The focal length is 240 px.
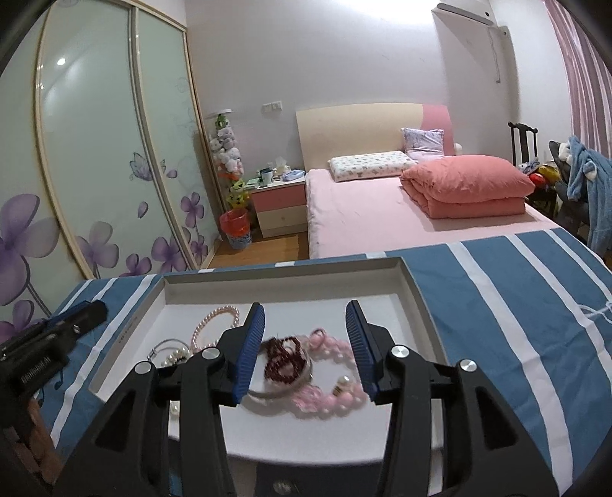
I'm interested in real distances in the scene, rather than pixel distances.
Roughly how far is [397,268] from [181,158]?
5.940ft

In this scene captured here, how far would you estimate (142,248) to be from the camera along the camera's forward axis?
1106 millimetres

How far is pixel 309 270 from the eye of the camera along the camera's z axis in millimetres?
276

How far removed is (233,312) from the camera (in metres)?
0.27

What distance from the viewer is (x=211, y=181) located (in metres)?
2.07

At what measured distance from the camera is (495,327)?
0.17 m

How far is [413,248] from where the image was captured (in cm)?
32.2

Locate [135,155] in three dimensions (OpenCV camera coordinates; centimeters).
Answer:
(-100.7, -55.2, 105.0)

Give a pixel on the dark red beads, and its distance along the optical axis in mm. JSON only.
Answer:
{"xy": [285, 359], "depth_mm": 184}

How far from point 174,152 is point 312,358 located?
178.5 centimetres

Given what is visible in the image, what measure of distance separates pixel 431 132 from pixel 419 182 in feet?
3.54

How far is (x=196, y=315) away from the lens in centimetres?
26.8

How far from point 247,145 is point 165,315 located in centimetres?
202.7

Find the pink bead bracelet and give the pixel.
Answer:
(337, 398)

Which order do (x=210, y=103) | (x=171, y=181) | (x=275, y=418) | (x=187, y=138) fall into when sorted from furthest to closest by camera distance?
(x=210, y=103)
(x=187, y=138)
(x=171, y=181)
(x=275, y=418)

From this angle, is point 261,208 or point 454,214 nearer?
point 454,214

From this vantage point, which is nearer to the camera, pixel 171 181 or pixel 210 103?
pixel 171 181

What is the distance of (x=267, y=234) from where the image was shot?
205.2 centimetres

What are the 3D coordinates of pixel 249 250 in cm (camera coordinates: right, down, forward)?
(-47.0, 2.0, 193.9)
